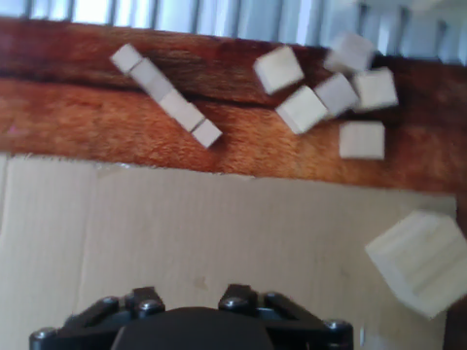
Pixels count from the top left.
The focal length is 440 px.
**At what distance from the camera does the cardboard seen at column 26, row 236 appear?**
~41.3 centimetres

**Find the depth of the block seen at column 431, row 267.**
~37.0 centimetres

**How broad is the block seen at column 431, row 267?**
~7.9 centimetres

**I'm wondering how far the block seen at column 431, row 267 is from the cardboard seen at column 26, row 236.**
~35.9 centimetres

